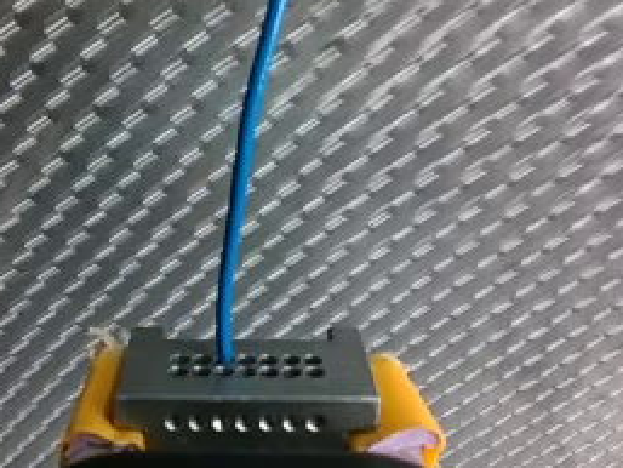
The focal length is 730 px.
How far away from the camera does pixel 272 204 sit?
0.327 metres

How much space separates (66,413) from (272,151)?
20.9 cm

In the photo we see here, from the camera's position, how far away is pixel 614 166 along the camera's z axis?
0.328 metres

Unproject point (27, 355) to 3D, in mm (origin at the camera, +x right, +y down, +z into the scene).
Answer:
(-151, 65, 375)

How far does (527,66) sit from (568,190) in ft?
0.215

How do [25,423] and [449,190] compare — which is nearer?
[449,190]

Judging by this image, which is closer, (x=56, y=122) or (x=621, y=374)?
(x=56, y=122)

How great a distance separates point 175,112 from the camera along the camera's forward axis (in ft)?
0.972

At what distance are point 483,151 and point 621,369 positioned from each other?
0.168 metres

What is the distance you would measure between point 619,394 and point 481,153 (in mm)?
186

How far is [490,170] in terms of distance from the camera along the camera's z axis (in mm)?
325

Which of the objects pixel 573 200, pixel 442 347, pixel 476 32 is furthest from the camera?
pixel 442 347

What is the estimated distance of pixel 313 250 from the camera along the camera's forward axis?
0.345m

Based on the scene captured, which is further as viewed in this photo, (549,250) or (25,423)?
(25,423)

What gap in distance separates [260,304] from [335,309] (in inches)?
1.49

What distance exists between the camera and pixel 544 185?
1.088ft

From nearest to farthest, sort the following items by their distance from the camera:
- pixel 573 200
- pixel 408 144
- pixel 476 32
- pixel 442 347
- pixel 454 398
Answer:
pixel 476 32 < pixel 408 144 < pixel 573 200 < pixel 442 347 < pixel 454 398

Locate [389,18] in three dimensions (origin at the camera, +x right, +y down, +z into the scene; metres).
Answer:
(0.028, -0.080, 0.280)

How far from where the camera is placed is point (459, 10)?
281mm

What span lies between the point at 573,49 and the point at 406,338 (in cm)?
16.1

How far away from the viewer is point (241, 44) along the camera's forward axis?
282mm

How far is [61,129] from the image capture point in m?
0.297

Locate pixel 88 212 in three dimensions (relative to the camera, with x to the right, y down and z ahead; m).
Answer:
(-0.101, -0.010, 0.323)
